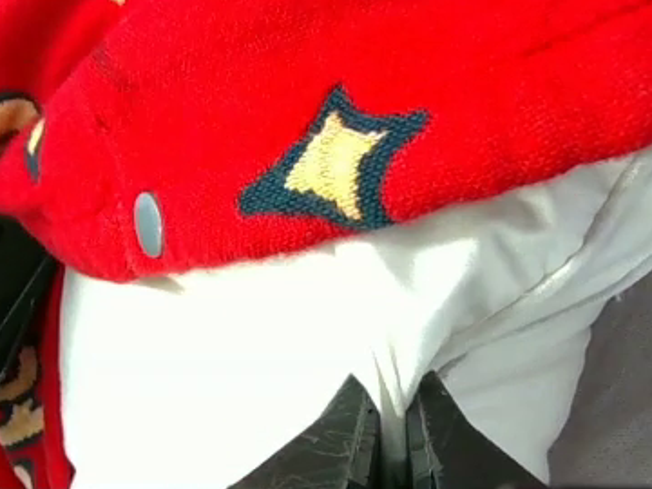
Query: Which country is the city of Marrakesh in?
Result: Marrakesh is in Morocco.
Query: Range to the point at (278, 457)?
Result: 0.092 m, roughly.
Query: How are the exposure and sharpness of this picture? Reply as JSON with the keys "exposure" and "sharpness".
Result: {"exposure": "bright, with part of the image blown out", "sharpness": "somewhat soft, but the main details are readable"}
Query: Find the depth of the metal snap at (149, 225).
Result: About 0.210 m.
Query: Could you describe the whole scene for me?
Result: A red knitted fabric with a yellow and dark blue four-pointed shape and a pale round fastener covers the top of the view. Below it is smooth white fabric, bunched up where two dark gripper jaws hold it. A plain grey surface shows at the lower right, and more of the patterned red fabric is at the left.
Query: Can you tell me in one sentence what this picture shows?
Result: It shows a close-up of dark gripper jaws pinching white fabric beside a red knitted textile with a star-like pattern.
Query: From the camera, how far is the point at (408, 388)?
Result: Roughly 0.126 m.
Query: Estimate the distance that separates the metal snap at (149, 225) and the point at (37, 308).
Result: 0.092 m or so.
